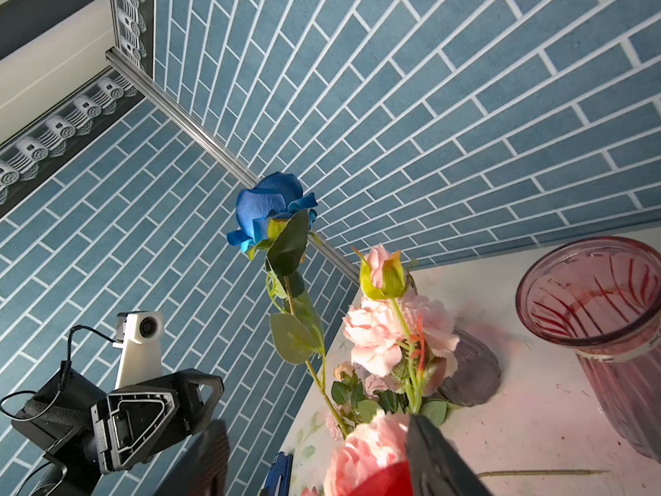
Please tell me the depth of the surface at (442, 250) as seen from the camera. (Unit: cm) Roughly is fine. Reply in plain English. It's 79cm away.
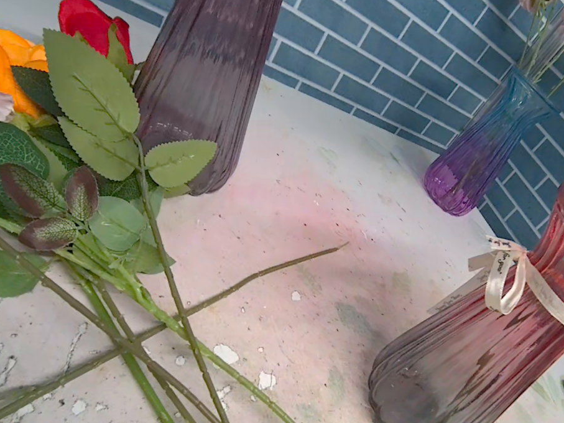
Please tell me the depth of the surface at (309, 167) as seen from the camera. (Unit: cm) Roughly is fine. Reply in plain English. It's 57cm away.
